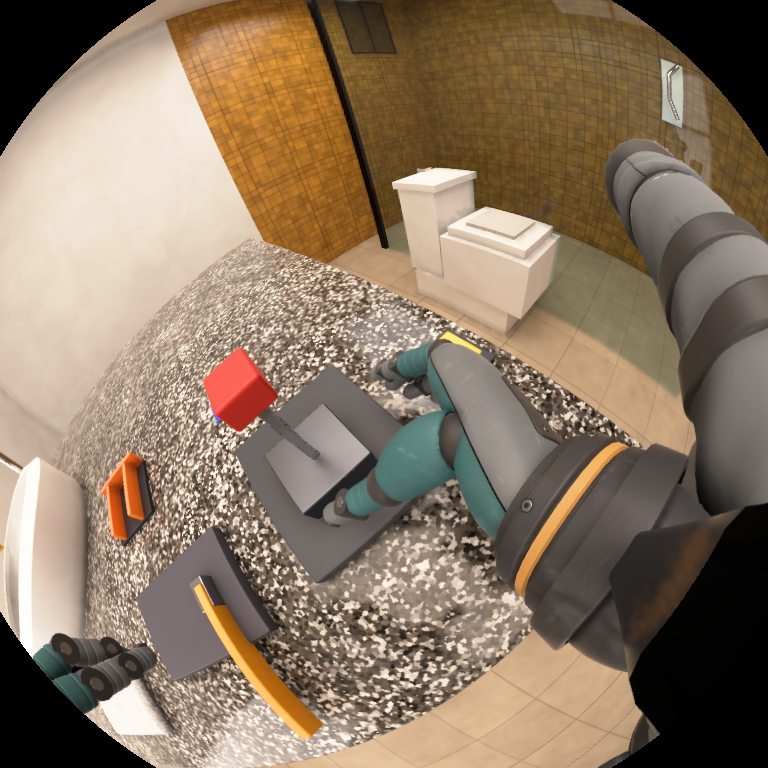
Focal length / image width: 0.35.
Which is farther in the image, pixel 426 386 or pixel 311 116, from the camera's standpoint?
pixel 311 116

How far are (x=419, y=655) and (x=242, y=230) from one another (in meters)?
2.19

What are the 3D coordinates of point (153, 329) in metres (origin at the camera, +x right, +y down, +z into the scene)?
(-0.650, -0.154, 0.552)

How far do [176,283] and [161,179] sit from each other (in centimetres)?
75.6

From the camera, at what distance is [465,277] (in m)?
1.25

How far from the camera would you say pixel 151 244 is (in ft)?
3.65

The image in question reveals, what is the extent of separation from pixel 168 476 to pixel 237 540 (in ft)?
0.53

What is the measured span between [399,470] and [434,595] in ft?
0.46

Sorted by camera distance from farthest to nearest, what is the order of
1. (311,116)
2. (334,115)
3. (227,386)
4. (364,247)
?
(364,247) → (334,115) → (311,116) → (227,386)

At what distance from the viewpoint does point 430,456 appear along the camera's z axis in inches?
3.79

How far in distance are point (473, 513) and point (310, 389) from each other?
221 mm

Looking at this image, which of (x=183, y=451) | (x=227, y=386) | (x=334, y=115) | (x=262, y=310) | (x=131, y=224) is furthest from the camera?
(x=334, y=115)

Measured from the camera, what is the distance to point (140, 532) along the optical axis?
0.733 feet

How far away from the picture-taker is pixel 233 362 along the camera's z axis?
0.383ft

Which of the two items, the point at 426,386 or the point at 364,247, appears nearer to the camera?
the point at 426,386

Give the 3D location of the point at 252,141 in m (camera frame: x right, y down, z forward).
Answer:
(-0.897, -1.654, 1.142)

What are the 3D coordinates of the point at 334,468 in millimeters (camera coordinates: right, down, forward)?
(-36, 61, 187)

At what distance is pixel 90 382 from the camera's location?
1140 millimetres

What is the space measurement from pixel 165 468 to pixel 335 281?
1.273 ft

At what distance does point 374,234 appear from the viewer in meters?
2.34

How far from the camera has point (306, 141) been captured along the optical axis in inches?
54.14

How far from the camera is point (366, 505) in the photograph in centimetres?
12.8

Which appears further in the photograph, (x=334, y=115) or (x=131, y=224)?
(x=334, y=115)
